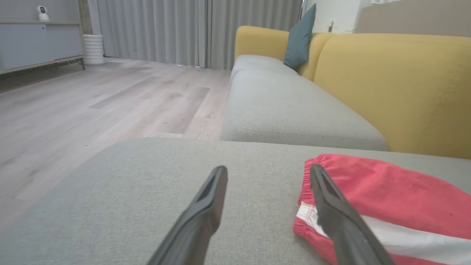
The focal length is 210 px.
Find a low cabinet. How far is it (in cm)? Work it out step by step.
Position in the image: (34, 44)
Opposite edges: (37, 21), (37, 65)
Span in pixels = 65 − 21 = 44 px
Real span ≈ 37.0 cm
Distance = focal length × real span ÷ span in pixels = 210 × 37.0 ÷ 44 = 176.6 cm
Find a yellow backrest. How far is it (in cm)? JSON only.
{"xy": [414, 84], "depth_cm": 67.5}
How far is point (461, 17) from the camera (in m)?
0.830
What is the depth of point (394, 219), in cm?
24.0
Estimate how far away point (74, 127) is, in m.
1.179
